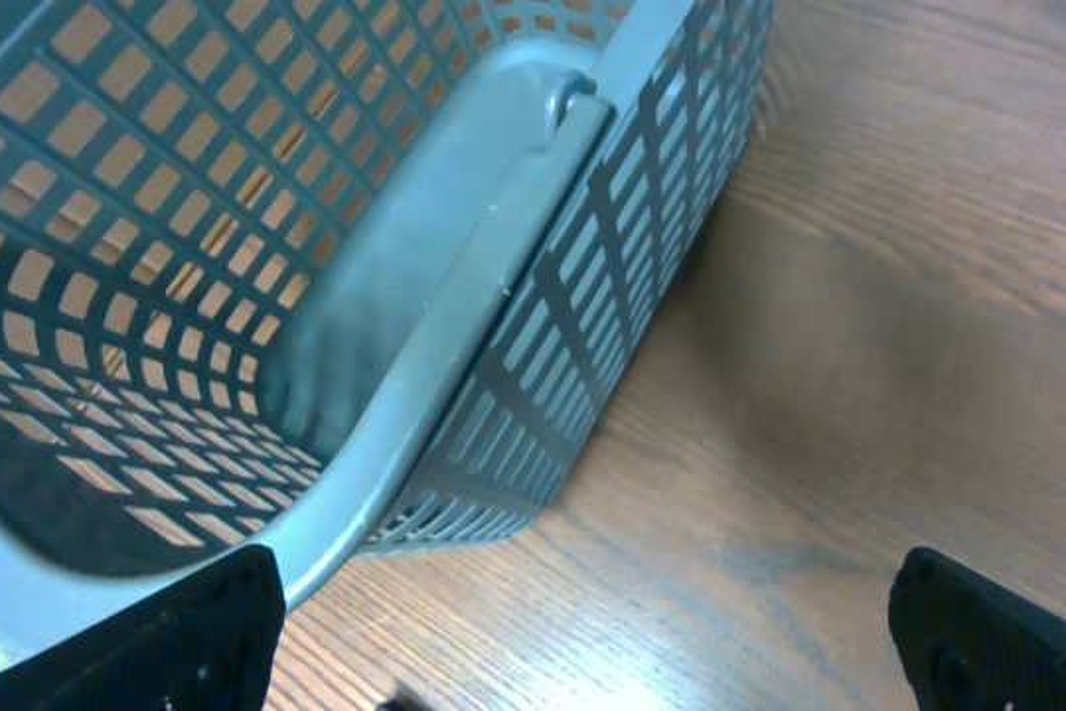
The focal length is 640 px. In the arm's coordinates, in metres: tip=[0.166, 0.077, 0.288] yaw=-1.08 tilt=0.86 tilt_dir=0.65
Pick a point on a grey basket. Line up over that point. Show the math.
Grey basket: at (324, 214)
Where the gripper would land: (672, 612)
Error right in the image: about -0.224 m
Error up in the image: about 0.253 m
Image right, in the arm's axes = (cos(yaw), sin(yaw)) = (cos(-1.08), sin(-1.08)) = (0.471, -0.882)
Image up, in the arm's axes = (-sin(yaw), cos(yaw)) = (0.882, 0.471)
Move = error right * image right + error up * image up = -0.224 * (0.471, -0.882) + 0.253 * (0.882, 0.471) = (0.118, 0.317) m
New position = tip + move = (0.166, 0.077) + (0.118, 0.317) = (0.284, 0.394) m
Distance to move = sqrt(0.118^2 + 0.317^2) = 0.338 m
Already lined up (within 0.02 m)? 0.338 >= 0.02, so no
